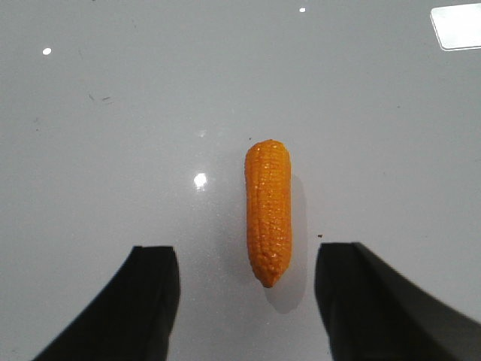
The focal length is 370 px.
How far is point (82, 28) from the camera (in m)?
0.56
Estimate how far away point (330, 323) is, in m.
0.10
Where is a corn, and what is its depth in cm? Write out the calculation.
Pixel: (267, 162)
Endpoints: (267, 140), (269, 286)
Size in pixels = sqrt((269 - 267)^2 + (286 - 140)^2) = 146 px
Physical size ≈ 13.4 cm
Depth = focal length * physical size / size in pixels = 370 * 13.4 / 146 = 34.0 cm
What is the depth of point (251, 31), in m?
0.50
